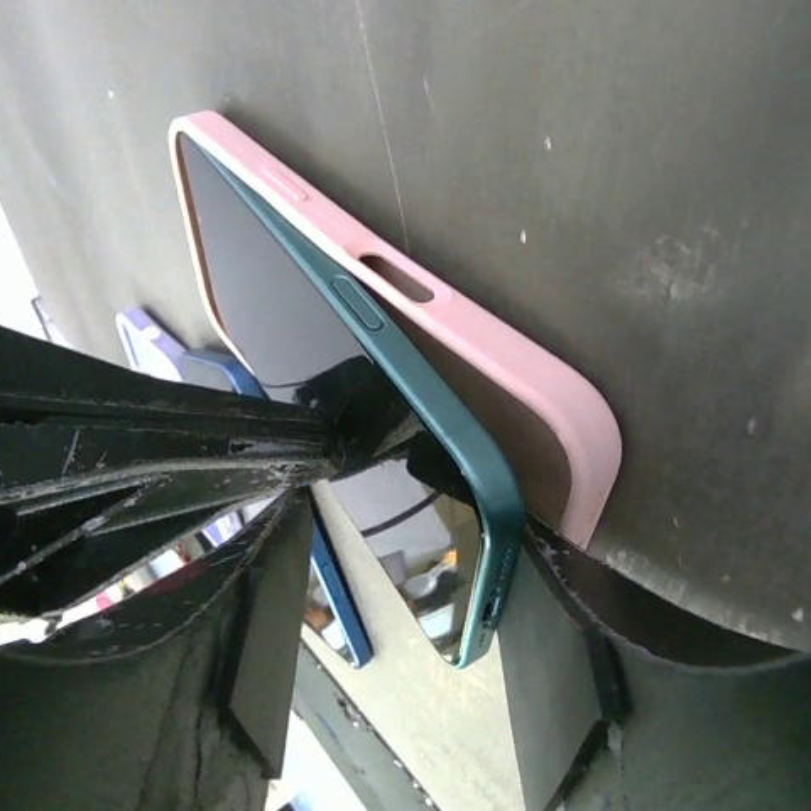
- What's the z-distance of the phone at column 438, row 506 from the camera in centimetres? Just the number.
= 12.8
- What's the approach distance from the fingertips to the pink case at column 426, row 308 in centimetres? Just the number.
= 1.2
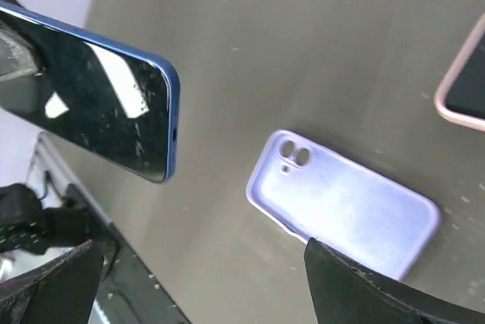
- What's the z-distance of the lavender phone case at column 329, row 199 from the camera in centimetres? Just the number.
= 28.1
- What's the approach distance from the fingertips to the pink-cased phone at column 473, row 122 in centimetres? Just the number.
= 8.7
